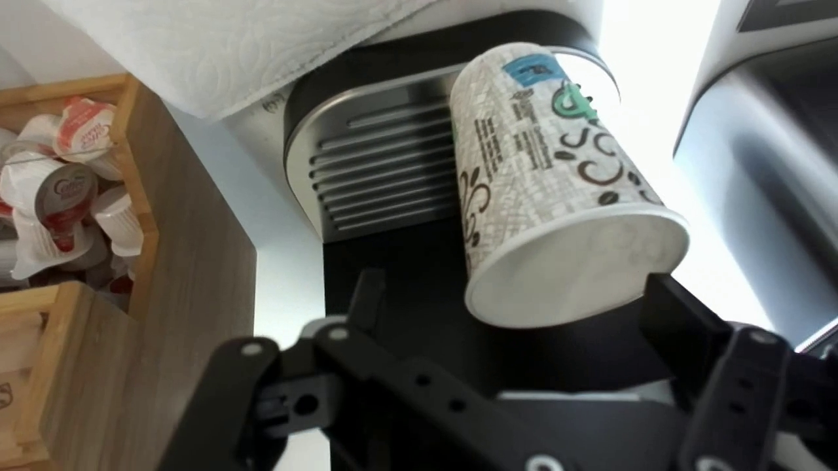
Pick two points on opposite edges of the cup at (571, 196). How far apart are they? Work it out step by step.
Actual span ≈ 11.7 cm
Opposite edges: (561, 66), (581, 319)
Span in pixels = √((581 − 561)² + (319 − 66)²) = 254 px
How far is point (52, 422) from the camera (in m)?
0.15
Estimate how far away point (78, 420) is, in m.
0.17
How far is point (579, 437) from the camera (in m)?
0.09
